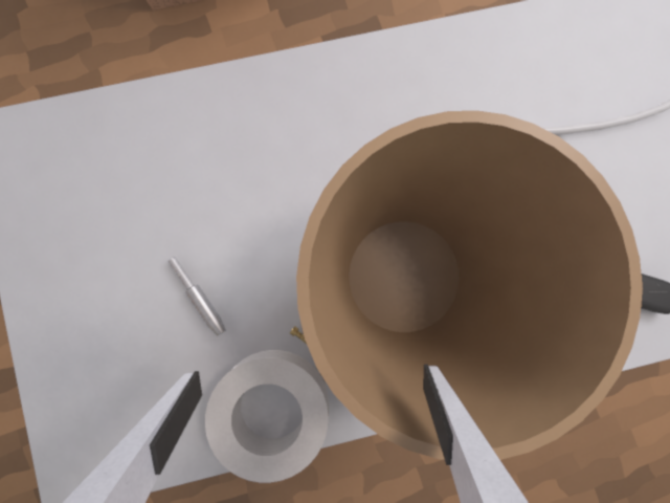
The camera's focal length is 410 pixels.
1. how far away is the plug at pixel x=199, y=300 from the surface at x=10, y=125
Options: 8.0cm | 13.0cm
13.0cm
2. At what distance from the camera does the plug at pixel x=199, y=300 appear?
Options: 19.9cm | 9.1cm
19.9cm
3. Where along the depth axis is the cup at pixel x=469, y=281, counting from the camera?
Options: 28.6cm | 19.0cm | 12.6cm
19.0cm
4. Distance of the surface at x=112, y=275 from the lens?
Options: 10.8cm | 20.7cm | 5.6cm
20.7cm
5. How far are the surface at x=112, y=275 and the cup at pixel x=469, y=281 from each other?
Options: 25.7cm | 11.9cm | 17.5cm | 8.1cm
17.5cm
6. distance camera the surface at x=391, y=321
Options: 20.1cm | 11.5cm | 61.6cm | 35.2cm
20.1cm
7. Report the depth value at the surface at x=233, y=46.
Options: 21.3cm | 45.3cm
21.3cm
